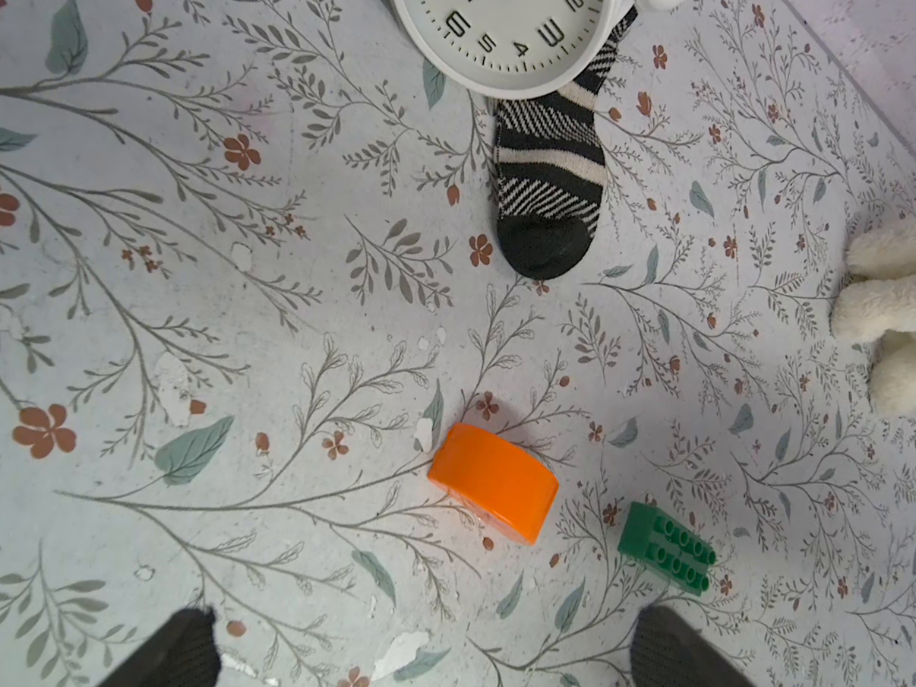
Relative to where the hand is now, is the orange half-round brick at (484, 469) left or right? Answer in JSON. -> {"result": "right"}
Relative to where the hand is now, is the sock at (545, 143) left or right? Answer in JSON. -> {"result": "right"}
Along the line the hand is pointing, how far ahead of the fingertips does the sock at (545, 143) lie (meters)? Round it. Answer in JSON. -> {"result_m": 0.25}
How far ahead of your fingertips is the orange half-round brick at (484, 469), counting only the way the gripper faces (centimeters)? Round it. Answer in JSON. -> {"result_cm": 13}
